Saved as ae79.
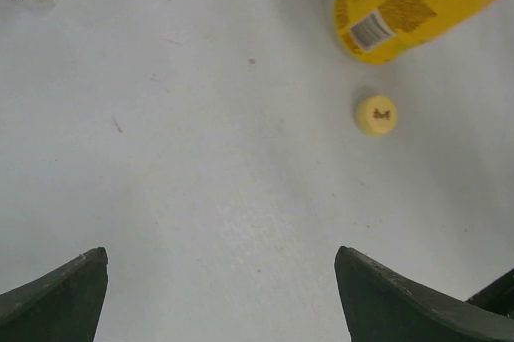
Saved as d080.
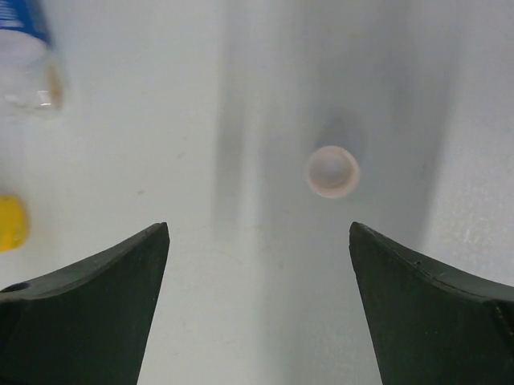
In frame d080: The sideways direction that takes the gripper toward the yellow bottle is left.
